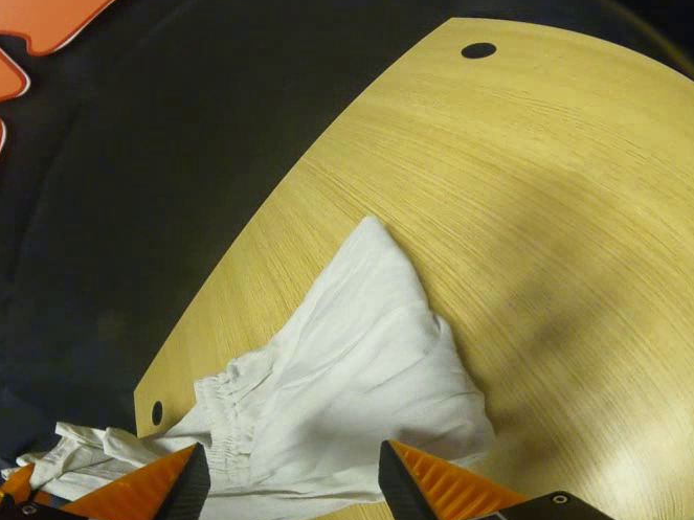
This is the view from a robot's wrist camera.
### How far from the camera would you say the point at column 360, row 86 is? (Unit: meters)
Roughly 0.469m

### Which sits further from the lens, the point at column 301, row 504 or the point at column 478, row 444?
The point at column 301, row 504

### Hey, which is nearer the camera, the point at column 536, row 410 or the bare light-wood table seen at column 555, row 238?
The point at column 536, row 410

### Please report the distance between the lens and the point at column 390, row 318. (Unit: meters)
Roughly 0.205m

### How far away from the viewer does the point at column 382, row 211 sit? (Unit: meters)
Roughly 0.332m

### I want to know how far the point at column 189, row 134 is from the camera. (Unit: meters)
Roughly 0.369m

